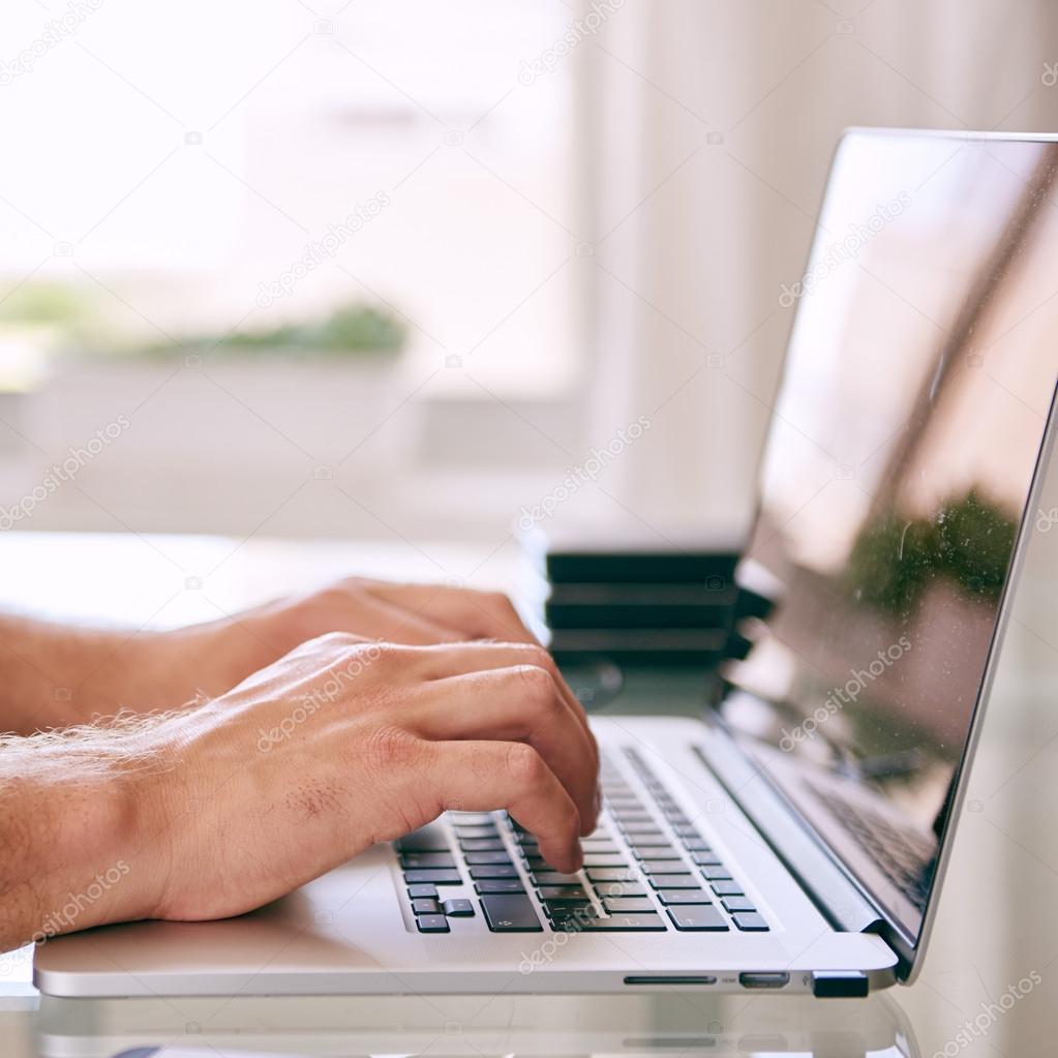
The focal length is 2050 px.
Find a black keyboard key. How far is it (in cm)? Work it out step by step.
Position in the image: (627, 924)
Endpoints: (584, 926), (663, 923)
Size in the image = √((663 − 584)² + (926 − 923)²) = 79 px
True size ≈ 2.3 cm
Depth = focal length × true size / size in the image = 2050 × 2.3 / 79 = 59.7 cm
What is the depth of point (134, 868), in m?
0.57
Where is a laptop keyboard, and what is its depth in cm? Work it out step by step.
Position in the image: (594, 899)
Endpoints: (403, 873), (730, 873)
Size in the image = 730 − 403 = 327 px
True size ≈ 9.9 cm
Depth = focal length × true size / size in the image = 2050 × 9.9 / 327 = 62.1 cm
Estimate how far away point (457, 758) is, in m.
0.60
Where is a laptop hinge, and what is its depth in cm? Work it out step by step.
Position in the image: (789, 838)
Endpoints: (711, 724), (868, 931)
Size in the image = √((868 − 711)² + (931 − 724)²) = 260 px
True size ≈ 8.5 cm
Depth = focal length × true size / size in the image = 2050 × 8.5 / 260 = 67.0 cm
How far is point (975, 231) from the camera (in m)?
0.64
